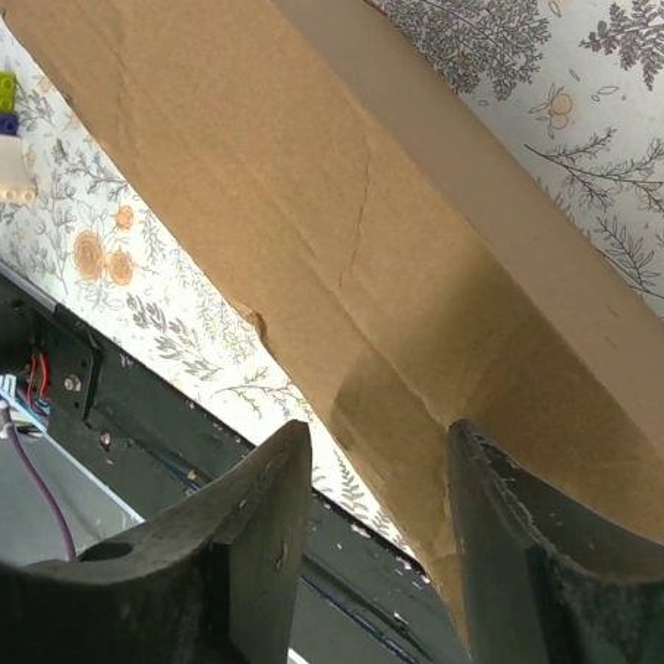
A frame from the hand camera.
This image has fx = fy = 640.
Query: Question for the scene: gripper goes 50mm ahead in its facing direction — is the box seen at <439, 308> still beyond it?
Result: No
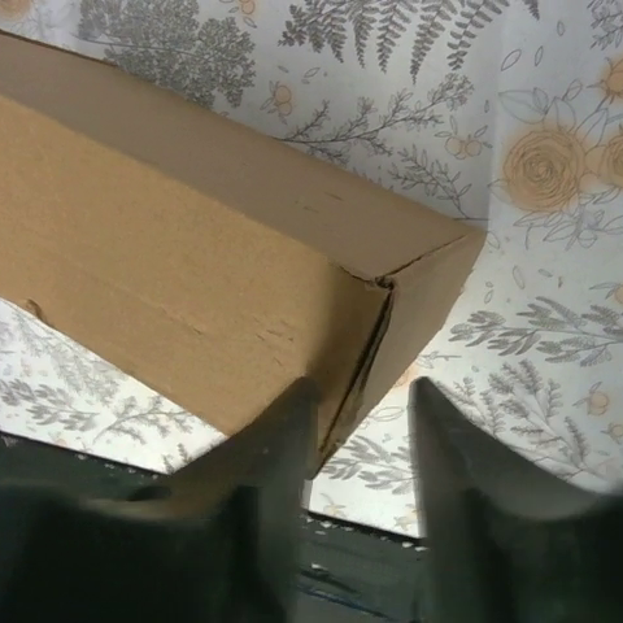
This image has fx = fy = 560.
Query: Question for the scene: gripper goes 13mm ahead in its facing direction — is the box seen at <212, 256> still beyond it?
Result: Yes
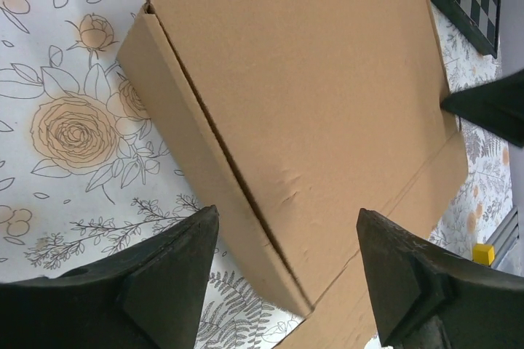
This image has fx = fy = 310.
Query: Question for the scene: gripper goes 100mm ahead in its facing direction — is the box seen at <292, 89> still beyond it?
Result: No
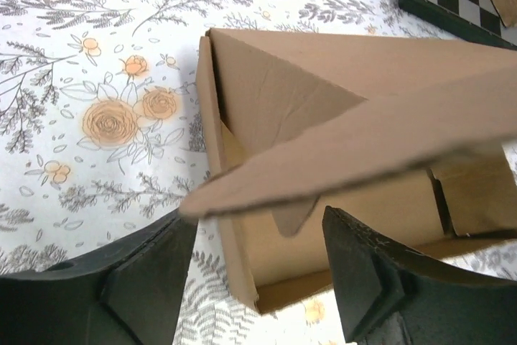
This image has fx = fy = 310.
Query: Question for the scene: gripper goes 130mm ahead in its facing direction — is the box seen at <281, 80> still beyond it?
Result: No
